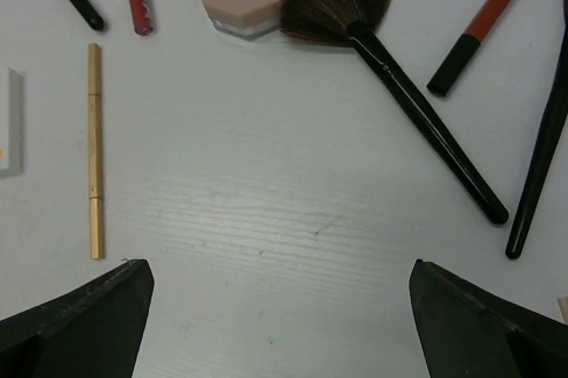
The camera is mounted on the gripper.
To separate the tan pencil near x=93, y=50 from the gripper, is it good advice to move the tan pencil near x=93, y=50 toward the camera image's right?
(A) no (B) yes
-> (A) no
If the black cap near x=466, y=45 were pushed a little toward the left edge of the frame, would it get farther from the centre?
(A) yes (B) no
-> (B) no
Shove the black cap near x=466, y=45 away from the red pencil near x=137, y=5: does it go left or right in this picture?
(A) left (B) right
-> (B) right
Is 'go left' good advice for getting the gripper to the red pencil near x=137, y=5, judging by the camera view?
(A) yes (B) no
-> (A) yes
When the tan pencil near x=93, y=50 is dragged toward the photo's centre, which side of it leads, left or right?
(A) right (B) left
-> (A) right
